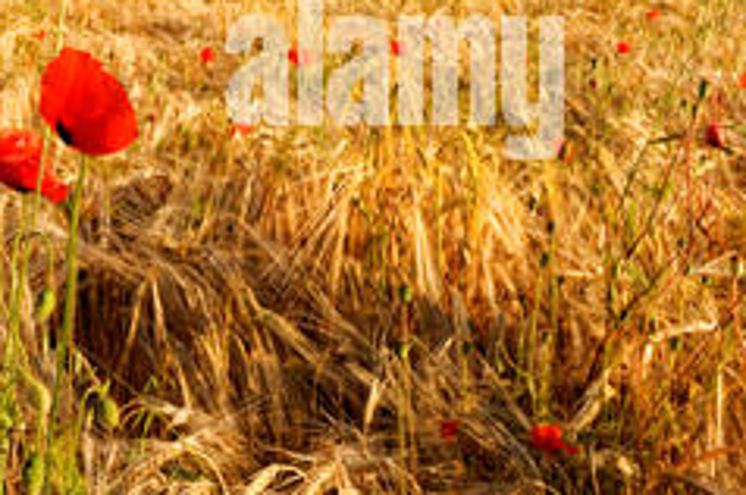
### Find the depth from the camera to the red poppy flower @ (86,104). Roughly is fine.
59 cm

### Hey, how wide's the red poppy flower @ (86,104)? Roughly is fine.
6 cm

